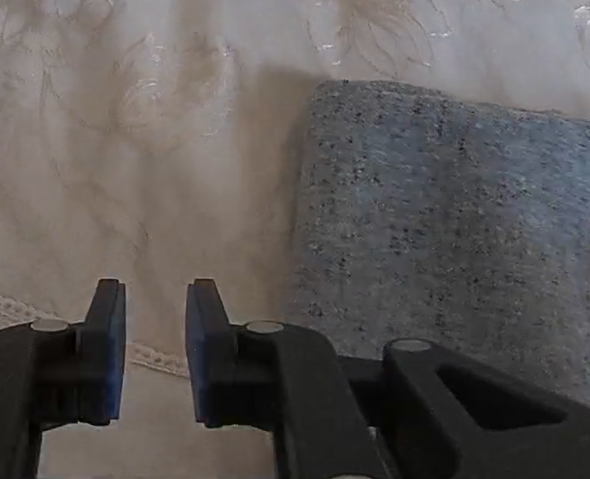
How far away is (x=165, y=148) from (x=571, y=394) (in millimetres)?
180

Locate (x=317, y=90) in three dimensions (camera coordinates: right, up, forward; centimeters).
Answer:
(1.0, 5.8, 26.2)

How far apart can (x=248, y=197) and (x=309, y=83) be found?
5.9 cm

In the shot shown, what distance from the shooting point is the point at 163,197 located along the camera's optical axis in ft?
0.84

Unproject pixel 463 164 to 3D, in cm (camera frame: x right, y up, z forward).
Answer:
(6.3, 2.6, 24.4)

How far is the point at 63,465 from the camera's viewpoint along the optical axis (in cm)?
22.6

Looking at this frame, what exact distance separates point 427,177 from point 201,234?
87 millimetres

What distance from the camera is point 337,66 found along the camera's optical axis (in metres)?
0.29

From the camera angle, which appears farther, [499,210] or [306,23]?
[306,23]

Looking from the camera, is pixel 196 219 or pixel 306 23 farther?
pixel 306 23

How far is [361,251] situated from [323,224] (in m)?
0.02

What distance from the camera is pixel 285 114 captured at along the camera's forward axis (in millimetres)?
275

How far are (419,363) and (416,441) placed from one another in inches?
0.57

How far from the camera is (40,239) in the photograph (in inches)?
9.80

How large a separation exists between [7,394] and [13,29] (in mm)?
240

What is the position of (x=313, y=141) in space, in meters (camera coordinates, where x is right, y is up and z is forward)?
(0.007, 0.037, 0.253)

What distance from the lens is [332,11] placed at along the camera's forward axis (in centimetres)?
29.7

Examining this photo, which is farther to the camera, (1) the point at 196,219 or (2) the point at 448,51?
(2) the point at 448,51

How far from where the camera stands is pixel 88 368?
0.336ft

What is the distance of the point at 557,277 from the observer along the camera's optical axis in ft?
0.77

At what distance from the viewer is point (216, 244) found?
0.25 metres
